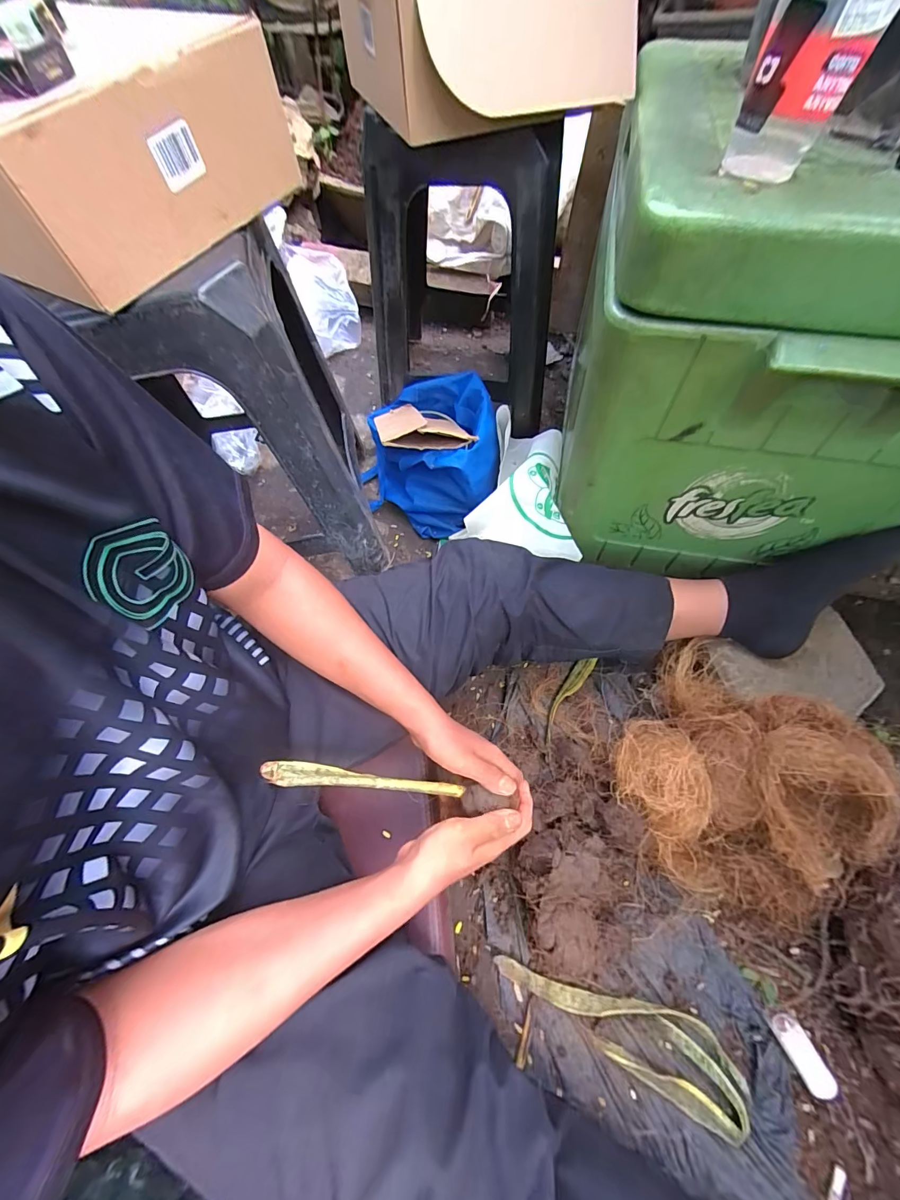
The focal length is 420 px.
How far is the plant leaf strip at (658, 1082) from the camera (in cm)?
45.5
